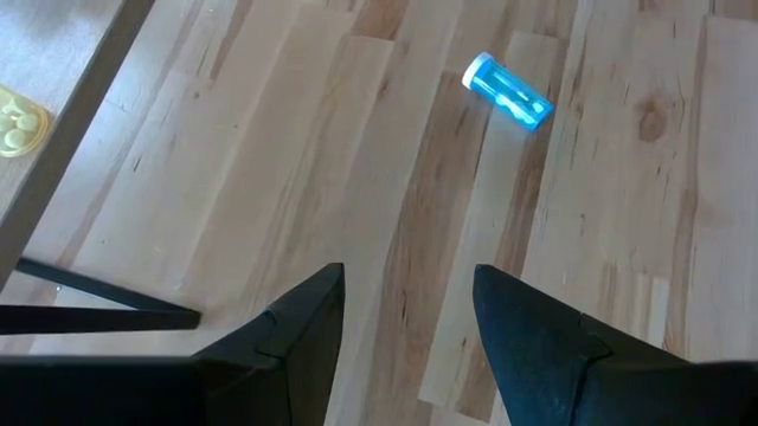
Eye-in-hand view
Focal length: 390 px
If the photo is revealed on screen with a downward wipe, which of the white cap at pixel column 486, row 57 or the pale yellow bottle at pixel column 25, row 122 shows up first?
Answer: the white cap
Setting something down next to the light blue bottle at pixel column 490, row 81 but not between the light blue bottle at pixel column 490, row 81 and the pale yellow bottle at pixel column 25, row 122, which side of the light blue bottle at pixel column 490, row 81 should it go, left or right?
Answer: right
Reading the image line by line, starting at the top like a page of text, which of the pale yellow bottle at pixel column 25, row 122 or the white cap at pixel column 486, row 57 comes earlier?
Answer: the white cap
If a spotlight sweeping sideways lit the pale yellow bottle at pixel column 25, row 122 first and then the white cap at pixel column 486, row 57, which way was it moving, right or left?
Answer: right
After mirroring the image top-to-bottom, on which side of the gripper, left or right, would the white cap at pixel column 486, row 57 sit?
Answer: right
